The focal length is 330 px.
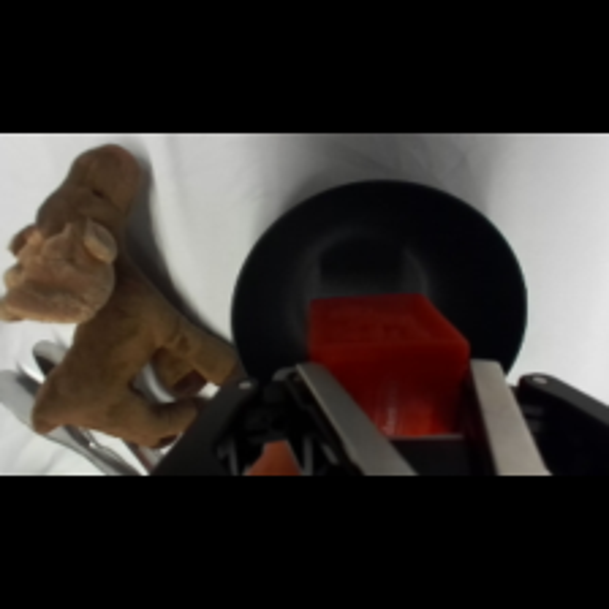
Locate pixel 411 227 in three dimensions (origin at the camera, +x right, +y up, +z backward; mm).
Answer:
(70, 54, -215)

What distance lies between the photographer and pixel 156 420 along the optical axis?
0.774 feet

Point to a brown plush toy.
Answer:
[101, 305]

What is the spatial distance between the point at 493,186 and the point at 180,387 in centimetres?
26.8

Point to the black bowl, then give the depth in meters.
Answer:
(381,278), 0.239 meters

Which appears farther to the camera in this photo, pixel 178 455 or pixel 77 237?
pixel 77 237

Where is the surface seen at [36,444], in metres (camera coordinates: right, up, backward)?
(-0.258, -0.131, -0.316)

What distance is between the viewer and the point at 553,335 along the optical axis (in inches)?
9.76

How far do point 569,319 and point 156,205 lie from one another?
1.026ft

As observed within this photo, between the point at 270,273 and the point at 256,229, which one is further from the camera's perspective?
the point at 256,229

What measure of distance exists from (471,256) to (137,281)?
0.21 metres

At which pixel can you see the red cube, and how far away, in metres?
[387, 357], 0.116 metres

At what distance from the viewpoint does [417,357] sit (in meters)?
0.12

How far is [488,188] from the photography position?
0.22 metres

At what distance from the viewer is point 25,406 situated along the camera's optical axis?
0.27 m

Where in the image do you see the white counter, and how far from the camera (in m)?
(232,169), 0.224 m

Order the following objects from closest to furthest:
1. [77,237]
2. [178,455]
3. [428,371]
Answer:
[178,455]
[428,371]
[77,237]

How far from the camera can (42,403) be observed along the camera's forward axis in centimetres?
20.2

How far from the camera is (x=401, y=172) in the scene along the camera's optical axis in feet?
0.71

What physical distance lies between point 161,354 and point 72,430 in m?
0.13

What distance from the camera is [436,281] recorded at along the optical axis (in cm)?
23.3
